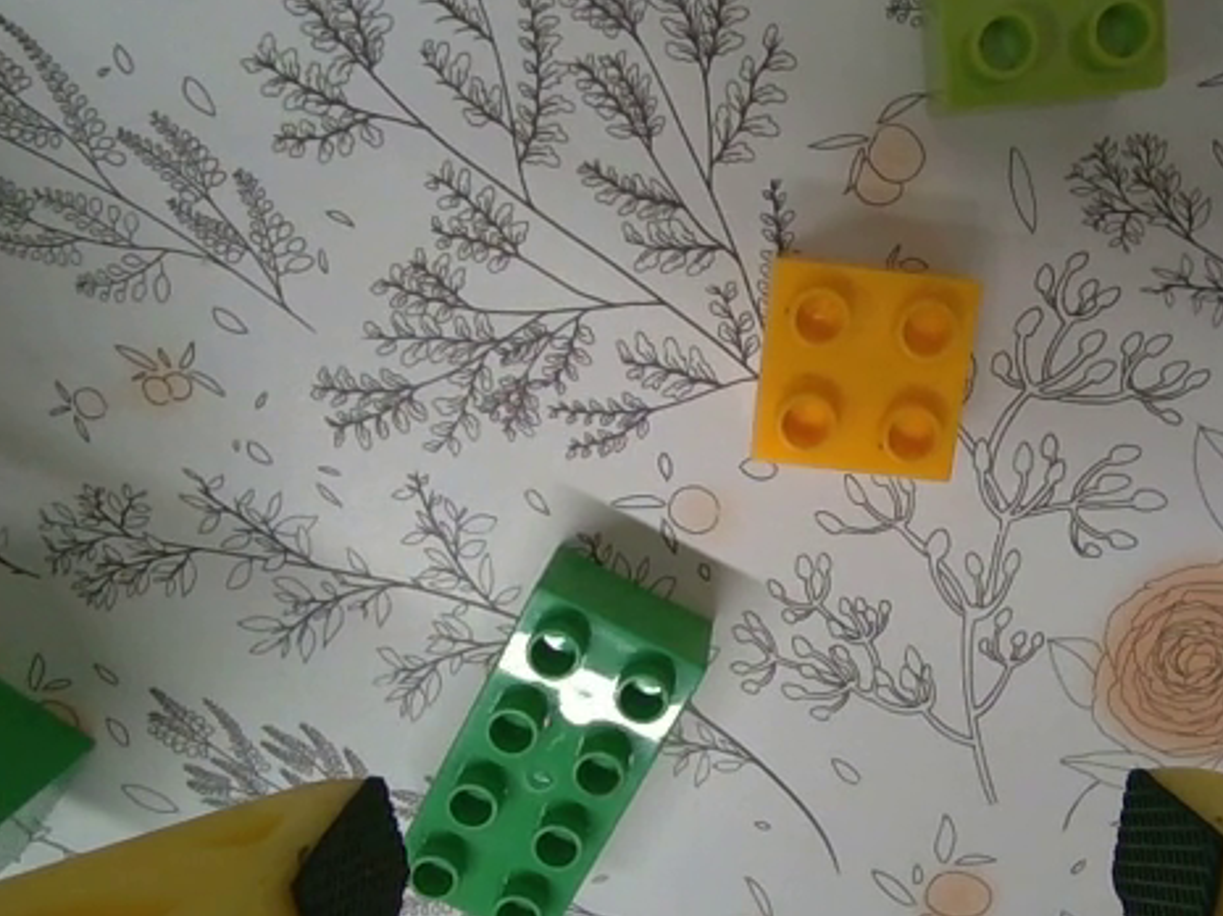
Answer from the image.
Input: Suppose the dark green two-by-four brick seen at <553, 775> is dragged straight away from the orange square brick seen at <874, 361>. Which way does it move in the camera's view, left or right?
Output: Left
Input: Suppose the picture is reflected across a vertical line. Would the orange square brick seen at <874, 361> then sit to the left or right of the dark green two-by-four brick seen at <553, 775>?
Output: Left
